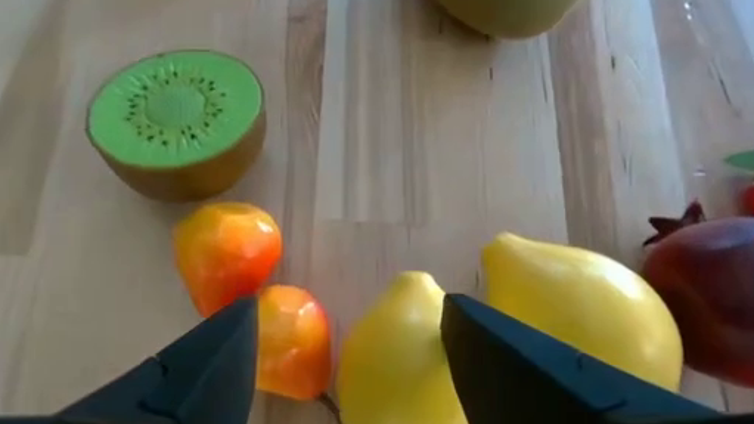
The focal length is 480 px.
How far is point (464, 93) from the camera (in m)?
0.18
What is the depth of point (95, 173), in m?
0.17
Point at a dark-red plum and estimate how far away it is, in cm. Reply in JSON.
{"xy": [725, 296], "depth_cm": 12.3}
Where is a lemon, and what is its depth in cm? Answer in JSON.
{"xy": [400, 384], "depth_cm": 11.6}
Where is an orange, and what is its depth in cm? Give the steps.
Position in the image: (292, 339)
Endpoints: (294, 287), (294, 399)
Size in the image = 399 − 287 = 112 px
True size ≈ 3.1 cm
Distance = focal length × true size ÷ size in the image = 480 × 3.1 ÷ 112 = 13.3 cm
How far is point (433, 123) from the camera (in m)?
0.17
